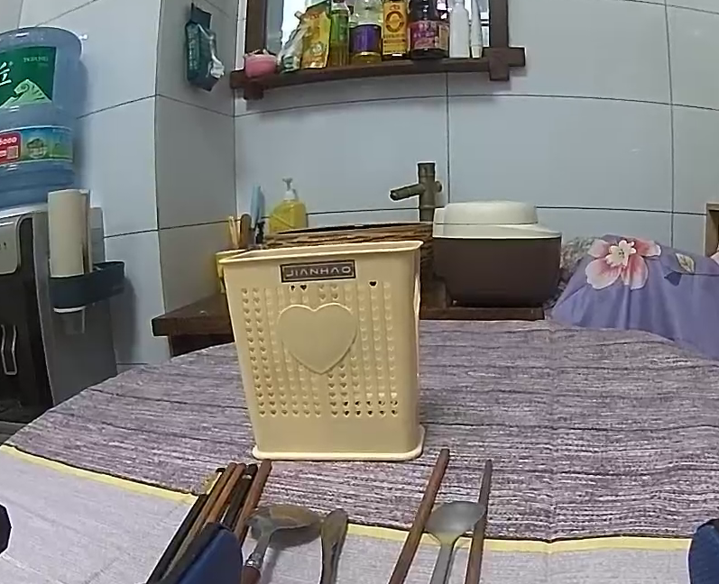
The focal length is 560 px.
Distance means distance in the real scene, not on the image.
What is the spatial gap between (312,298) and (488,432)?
0.180m

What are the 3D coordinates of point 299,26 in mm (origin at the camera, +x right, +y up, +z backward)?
(-183, 709, -1363)

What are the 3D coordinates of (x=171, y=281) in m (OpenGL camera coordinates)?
(-0.430, 0.033, -1.221)

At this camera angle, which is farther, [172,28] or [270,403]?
[172,28]

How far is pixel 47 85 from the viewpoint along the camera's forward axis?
99.9 centimetres

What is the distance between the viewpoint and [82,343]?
111.4 centimetres

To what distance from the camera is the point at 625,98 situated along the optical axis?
127.9 cm

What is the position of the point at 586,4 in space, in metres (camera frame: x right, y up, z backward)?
(0.561, 0.799, -1.260)

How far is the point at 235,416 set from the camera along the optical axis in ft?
1.688

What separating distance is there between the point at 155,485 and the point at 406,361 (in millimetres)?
212

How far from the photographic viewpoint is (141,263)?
118.8cm

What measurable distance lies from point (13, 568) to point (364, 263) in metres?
0.311

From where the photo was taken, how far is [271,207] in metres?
1.524

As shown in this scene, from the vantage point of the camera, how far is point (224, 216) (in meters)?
1.475

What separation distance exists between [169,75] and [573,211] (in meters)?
1.056

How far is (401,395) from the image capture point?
38.9cm

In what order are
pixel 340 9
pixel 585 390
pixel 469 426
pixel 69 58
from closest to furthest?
pixel 469 426, pixel 585 390, pixel 69 58, pixel 340 9

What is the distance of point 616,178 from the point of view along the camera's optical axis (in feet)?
4.319

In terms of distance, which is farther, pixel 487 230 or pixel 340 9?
pixel 340 9

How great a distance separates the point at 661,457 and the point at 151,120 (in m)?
1.163

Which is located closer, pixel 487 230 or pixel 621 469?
pixel 621 469

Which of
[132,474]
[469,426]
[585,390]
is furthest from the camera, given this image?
[585,390]

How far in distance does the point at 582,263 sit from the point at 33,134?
44.82 inches
